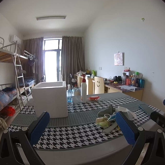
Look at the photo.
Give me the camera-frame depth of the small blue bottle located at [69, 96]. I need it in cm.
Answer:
56.3 centimeters or so.
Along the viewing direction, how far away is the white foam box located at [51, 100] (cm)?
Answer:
I'd say 33.4 centimeters.
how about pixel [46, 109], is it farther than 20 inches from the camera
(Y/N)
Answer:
N
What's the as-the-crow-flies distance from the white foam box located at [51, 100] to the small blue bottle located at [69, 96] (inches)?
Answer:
Somewhere around 9.3 inches.
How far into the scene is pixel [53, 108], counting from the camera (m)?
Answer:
0.342 meters.
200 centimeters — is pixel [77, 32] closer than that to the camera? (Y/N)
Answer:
N
